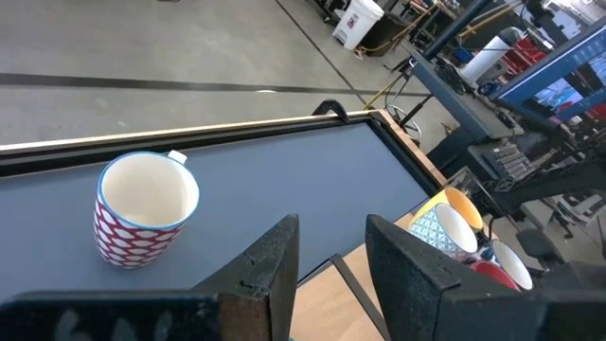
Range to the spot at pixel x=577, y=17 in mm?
about 986 mm
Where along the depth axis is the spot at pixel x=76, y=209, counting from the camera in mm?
about 322 mm
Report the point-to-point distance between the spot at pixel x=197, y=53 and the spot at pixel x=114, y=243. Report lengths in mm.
about 2002 mm
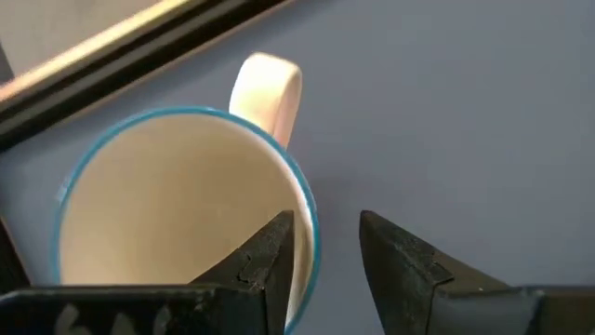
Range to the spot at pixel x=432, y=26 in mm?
about 202 mm
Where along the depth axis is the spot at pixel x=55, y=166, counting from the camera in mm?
about 209 mm
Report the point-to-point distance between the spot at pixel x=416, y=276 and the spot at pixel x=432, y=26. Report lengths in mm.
about 193 mm
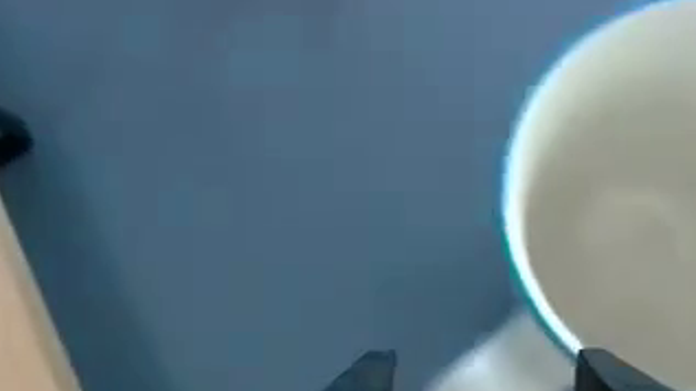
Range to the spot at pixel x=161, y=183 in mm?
about 281 mm
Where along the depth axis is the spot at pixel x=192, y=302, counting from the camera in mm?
about 265 mm
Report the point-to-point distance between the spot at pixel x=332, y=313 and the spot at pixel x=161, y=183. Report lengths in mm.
about 83 mm
